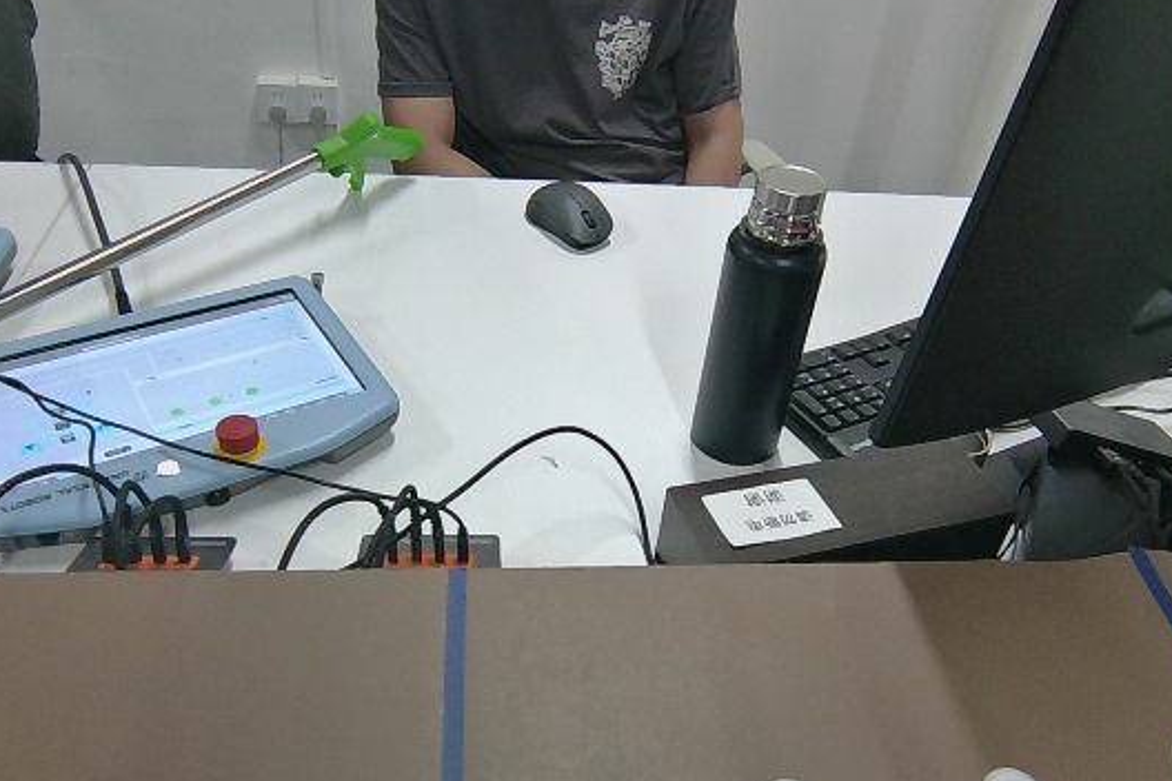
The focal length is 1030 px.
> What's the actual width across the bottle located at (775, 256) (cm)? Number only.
6.5
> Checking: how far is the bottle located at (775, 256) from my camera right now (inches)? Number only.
26.5
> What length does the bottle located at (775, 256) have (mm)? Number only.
210
